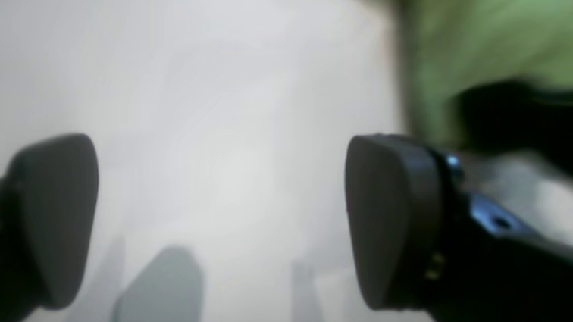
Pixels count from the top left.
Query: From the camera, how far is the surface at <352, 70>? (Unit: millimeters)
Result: Looks like 241 mm.
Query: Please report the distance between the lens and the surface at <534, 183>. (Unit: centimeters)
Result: The surface at <534, 183> sits about 29.2 cm away.
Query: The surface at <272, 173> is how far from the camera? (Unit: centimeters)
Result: 19.9 cm.
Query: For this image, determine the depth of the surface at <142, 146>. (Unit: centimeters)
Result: It's roughly 17.3 cm from the lens.
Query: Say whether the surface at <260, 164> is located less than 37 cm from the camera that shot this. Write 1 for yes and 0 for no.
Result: 1
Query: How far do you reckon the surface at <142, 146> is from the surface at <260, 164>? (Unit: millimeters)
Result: Somewhere around 56 mm.
